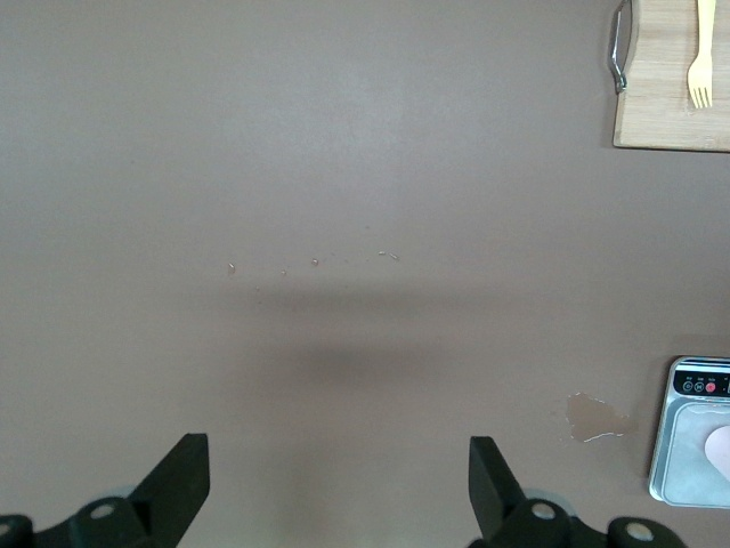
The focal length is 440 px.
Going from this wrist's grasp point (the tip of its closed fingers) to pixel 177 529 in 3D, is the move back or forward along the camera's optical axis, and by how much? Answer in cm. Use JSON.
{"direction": "back", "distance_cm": 3.7}

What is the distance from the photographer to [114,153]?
518 mm

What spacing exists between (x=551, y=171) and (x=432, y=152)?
14.4 cm

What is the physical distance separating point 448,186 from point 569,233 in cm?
16.0

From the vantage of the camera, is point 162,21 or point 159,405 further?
point 159,405

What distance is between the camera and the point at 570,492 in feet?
1.984

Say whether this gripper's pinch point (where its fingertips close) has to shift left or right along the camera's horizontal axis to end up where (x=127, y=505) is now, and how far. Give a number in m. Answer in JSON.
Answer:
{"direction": "left", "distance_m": 0.049}

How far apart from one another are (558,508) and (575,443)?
565 millimetres

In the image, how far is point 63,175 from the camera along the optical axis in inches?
20.58

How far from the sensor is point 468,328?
56.0cm

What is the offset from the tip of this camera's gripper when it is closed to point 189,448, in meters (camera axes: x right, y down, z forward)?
(-0.045, -0.010, -0.027)

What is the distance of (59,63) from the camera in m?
0.499

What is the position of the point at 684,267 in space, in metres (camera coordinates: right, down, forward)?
(0.394, -0.014, 0.545)

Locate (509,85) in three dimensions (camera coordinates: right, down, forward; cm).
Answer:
(16.2, -22.3, 50.5)

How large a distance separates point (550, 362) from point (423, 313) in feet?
0.585

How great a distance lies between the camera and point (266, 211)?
532mm

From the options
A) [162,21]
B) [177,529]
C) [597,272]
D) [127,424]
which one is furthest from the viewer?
[127,424]

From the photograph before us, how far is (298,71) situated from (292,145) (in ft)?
0.270

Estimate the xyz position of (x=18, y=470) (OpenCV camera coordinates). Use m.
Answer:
(-0.474, 0.260, 0.595)

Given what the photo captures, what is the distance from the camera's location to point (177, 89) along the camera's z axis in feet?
1.657

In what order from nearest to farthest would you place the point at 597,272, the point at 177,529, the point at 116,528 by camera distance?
the point at 116,528 → the point at 177,529 → the point at 597,272

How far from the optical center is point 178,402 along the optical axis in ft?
1.895

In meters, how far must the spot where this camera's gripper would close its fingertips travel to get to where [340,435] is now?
0.448

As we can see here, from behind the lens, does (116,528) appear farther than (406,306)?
No

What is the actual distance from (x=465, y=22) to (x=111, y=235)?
0.487m

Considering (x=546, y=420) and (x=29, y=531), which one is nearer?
(x=29, y=531)

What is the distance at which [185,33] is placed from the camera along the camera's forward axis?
49.4 cm
